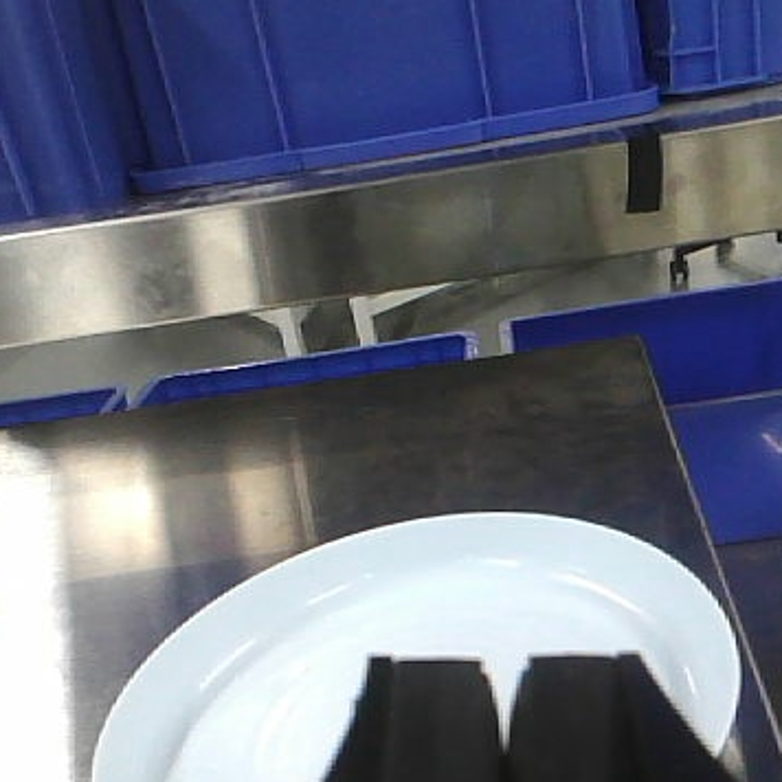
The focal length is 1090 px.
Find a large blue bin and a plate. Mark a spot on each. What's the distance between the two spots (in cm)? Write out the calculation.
Large blue bin: at (282, 58), depth ~ 65.4 cm
Plate: at (222, 732), depth ~ 33.9 cm
Gap in the image plane ~ 32.1 cm
Depth gap = 65.4 - 33.9 = 31.5 cm
Total distance = sqrt(gap in the image plane**2 + depth gap**2) = sqrt(32.1**2 + 31.5**2) = 45.0 cm
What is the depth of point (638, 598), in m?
0.355
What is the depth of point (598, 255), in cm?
59.7
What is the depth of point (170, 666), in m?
0.350
